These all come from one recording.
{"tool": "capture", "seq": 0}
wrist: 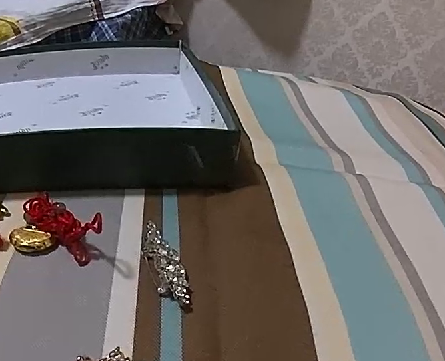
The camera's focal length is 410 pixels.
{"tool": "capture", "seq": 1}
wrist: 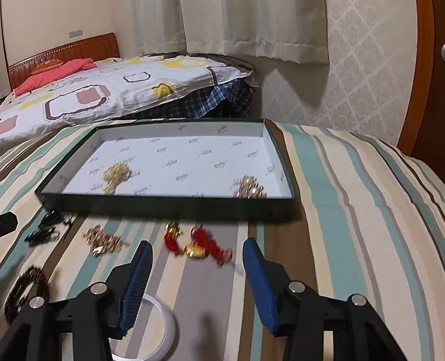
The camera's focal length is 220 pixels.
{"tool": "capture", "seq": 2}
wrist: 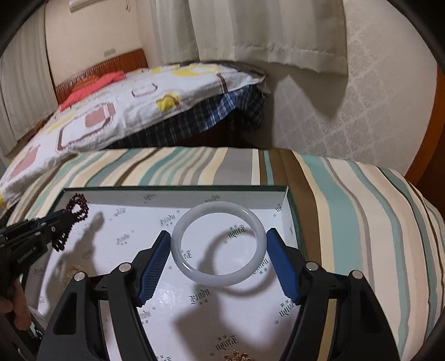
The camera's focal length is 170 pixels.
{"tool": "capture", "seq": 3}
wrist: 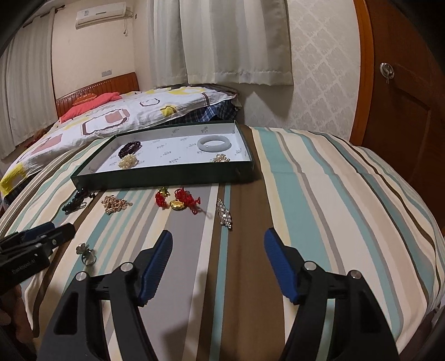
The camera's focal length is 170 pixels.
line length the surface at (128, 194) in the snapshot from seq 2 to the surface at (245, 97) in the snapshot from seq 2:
623 mm.
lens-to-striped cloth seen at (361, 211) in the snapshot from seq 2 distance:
155 mm.
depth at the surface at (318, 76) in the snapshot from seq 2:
440 mm.
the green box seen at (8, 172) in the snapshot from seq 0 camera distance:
191 mm.
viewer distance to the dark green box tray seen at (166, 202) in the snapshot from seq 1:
221 mm.
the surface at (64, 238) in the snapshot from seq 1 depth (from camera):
203 mm.
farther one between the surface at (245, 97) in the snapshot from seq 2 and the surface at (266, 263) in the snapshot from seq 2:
The surface at (245, 97) in the snapshot from seq 2.
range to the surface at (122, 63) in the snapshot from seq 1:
1396 mm.
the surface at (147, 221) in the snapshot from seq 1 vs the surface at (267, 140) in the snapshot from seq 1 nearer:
The surface at (147, 221) in the snapshot from seq 1.
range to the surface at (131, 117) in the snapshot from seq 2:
490 mm.
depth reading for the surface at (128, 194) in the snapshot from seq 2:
187 mm.
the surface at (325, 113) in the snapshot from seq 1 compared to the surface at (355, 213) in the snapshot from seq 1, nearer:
The surface at (355, 213) in the snapshot from seq 1.
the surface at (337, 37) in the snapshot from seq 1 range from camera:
602 mm.
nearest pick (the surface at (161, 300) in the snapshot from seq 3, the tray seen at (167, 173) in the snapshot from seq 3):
The surface at (161, 300) in the snapshot from seq 3.
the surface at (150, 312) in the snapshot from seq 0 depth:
143 mm.
